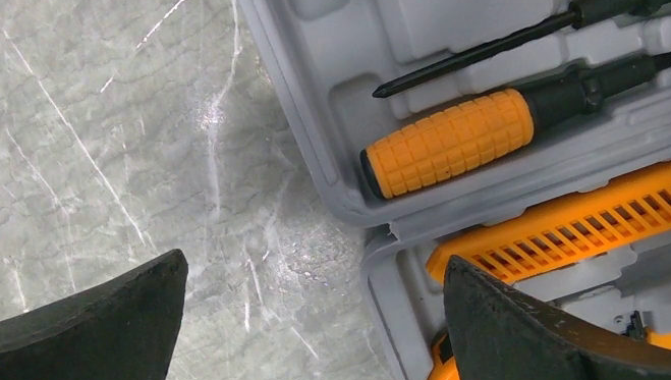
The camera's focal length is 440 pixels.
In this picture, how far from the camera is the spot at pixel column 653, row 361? 61 mm
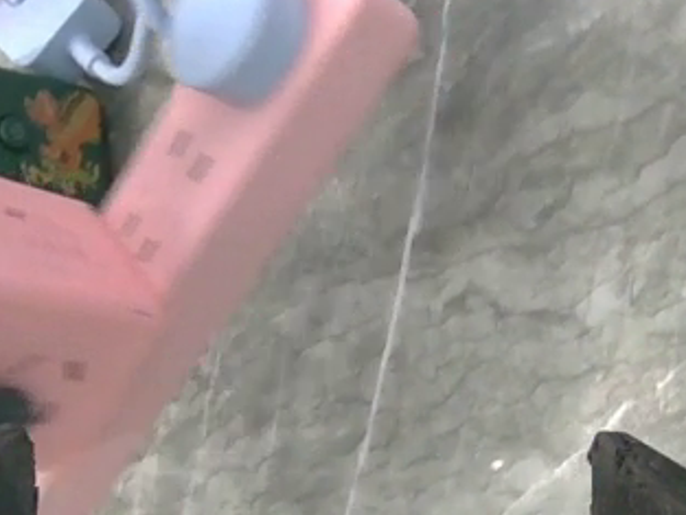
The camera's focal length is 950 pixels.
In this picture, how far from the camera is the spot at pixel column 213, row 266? 250 mm
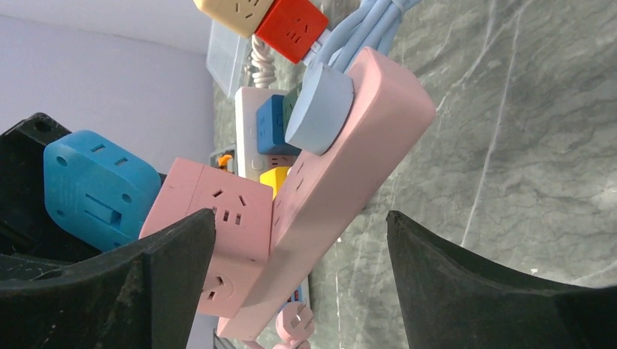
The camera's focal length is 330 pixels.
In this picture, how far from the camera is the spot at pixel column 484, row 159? 225 mm
